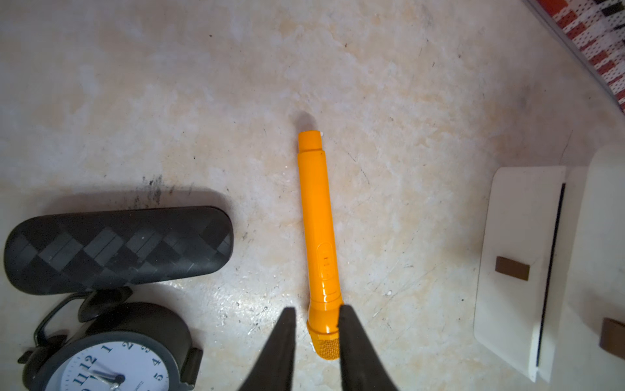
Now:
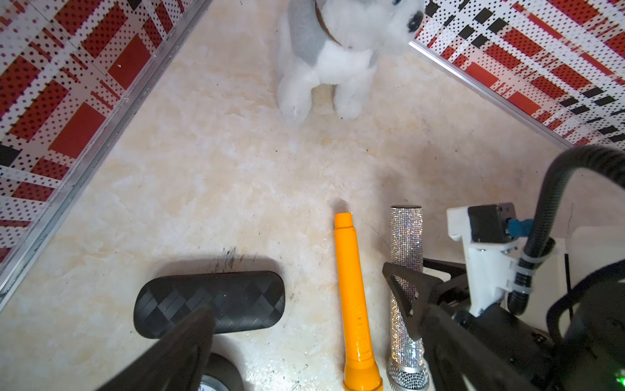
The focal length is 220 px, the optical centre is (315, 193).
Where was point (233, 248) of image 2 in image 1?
[157, 176]
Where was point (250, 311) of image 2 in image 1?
[182, 255]
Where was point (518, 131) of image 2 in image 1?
[535, 35]
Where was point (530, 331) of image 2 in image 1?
moved
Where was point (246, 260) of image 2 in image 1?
[178, 193]
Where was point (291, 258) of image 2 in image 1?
[242, 190]
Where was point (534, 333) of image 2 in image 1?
moved
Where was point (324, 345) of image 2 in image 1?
[286, 286]
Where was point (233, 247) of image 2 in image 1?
[158, 176]
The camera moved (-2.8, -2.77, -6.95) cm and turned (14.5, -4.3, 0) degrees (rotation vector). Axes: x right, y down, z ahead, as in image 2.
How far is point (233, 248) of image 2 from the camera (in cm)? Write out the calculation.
Match in image 1: (157, 176)
Lens distortion: small
With the camera's turn undone = (157, 176) rotated by (-14.5, 4.3, 0) degrees = (179, 232)
Shift in x = 179 - 233 = -54 px
Pixels from centre = 179 - 315 = -136 px
Depth = (focal length * move right - pixels from centre * move ahead) / shift = (220 * (-2.8) - (-136) * (-6.95)) / (-54) = (-616 - 945.2) / (-54) = -1561.2 / (-54) = 28.9 cm
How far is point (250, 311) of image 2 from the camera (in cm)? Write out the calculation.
Match in image 1: (182, 255)
Lens distortion: small, but non-square pixels can throw off triangulation
Estimated depth: about 25.0 cm
